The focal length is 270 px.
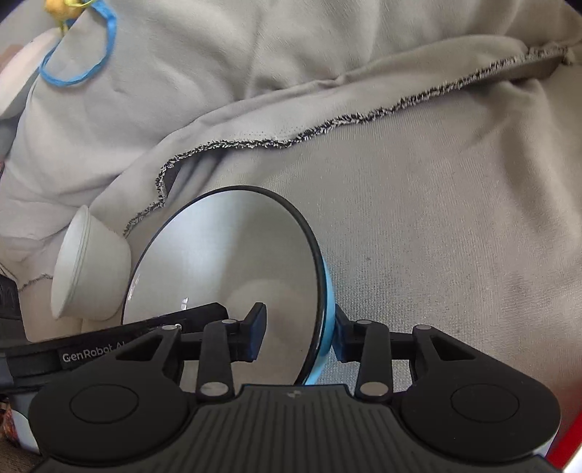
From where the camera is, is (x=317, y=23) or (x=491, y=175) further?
(x=317, y=23)

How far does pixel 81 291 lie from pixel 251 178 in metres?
0.213

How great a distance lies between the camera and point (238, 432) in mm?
42

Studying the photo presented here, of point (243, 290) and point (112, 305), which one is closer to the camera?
point (243, 290)

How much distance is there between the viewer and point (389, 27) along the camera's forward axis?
0.205 metres

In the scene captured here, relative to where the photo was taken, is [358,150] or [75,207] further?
[75,207]

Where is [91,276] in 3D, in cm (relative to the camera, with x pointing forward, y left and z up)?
(22.4, 21.3, -3.2)

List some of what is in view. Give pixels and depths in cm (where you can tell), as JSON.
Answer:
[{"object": "white bowl", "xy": [91, 262], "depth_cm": 22.3}, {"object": "cloth", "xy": [437, 218], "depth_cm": 15.5}, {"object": "blue band", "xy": [82, 51]}, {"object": "blue bowl", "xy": [226, 255], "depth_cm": 16.3}]

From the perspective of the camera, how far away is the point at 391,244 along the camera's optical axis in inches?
6.41

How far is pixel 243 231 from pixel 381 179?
0.104 meters

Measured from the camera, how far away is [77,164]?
0.332m

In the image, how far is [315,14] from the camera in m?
0.197

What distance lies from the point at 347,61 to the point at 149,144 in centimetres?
29.1

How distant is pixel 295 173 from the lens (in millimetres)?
223

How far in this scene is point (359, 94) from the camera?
23.2 cm

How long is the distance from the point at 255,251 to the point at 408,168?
12.2 cm

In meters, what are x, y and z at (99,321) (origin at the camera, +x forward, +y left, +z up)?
(0.274, 0.253, -0.097)

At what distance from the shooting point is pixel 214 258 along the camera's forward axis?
0.164 metres
